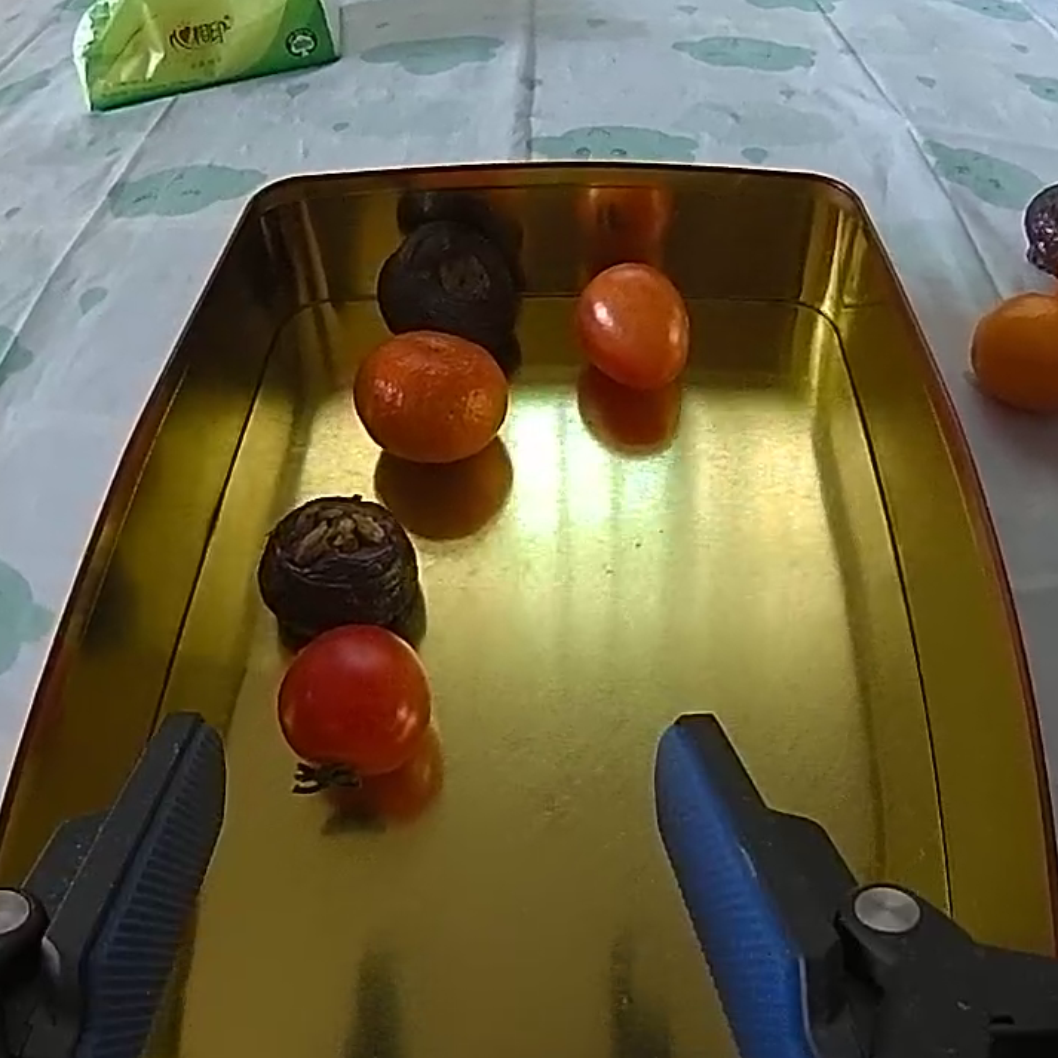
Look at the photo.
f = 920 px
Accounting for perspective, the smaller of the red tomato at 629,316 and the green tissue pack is the red tomato.
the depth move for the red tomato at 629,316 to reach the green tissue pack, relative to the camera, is farther
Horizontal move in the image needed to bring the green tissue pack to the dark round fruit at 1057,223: right.
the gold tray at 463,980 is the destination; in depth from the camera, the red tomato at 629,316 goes closer
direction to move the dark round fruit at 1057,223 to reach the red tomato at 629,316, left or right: left
